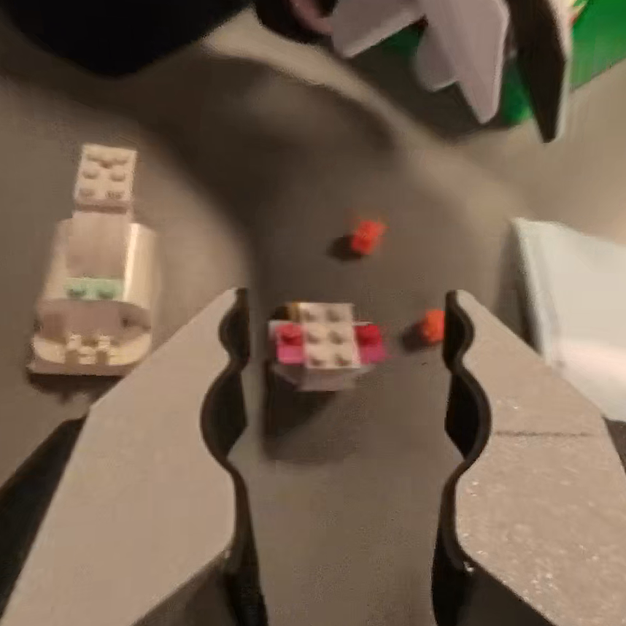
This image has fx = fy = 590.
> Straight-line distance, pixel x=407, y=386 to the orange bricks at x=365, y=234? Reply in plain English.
About 0.064 m apart.
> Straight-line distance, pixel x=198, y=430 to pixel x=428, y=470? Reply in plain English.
About 0.107 m apart.
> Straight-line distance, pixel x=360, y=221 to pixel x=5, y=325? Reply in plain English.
About 0.133 m apart.
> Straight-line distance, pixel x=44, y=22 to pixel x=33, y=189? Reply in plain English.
About 0.101 m apart.
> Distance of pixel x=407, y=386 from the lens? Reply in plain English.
Approximately 0.197 m.
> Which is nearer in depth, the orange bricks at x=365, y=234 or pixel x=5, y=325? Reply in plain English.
Pixel x=5, y=325 is closer to the camera.
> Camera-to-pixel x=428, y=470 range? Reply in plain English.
I'd say 0.179 m.
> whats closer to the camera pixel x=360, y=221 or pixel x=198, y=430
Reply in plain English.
Closer: pixel x=198, y=430
